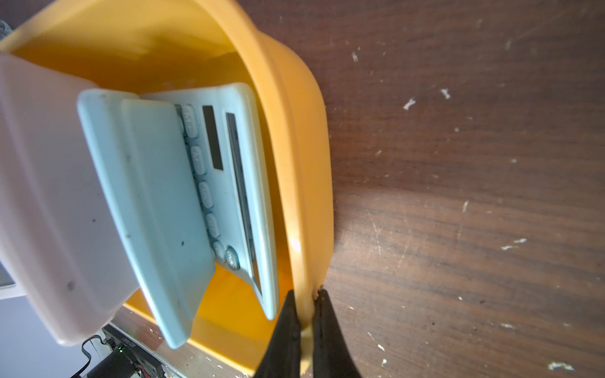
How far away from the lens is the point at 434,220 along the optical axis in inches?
4.30

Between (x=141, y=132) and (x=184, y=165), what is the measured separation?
3.1 cm

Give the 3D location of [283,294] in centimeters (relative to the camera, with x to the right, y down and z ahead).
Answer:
(-1.1, 5.6, 11.7)

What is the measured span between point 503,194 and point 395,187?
0.144 ft

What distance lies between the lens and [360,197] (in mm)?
122

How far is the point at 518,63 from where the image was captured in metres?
0.078

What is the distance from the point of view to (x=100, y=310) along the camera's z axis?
0.097 m

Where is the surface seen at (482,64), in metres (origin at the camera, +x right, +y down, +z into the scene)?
(0.070, -0.043, 0.082)

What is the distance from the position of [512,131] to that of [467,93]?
0.022 meters

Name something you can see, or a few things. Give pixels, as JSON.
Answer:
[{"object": "box", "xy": [294, 115]}]

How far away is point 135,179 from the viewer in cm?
8.9

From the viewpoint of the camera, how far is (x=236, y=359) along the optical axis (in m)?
0.112

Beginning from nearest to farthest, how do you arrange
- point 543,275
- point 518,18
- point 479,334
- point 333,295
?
point 518,18
point 543,275
point 479,334
point 333,295

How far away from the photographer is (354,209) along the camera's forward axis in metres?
0.126

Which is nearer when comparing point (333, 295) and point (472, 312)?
point (472, 312)

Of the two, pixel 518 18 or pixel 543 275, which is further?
pixel 543 275

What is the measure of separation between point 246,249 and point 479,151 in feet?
0.413

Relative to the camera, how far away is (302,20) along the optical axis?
10.3 cm
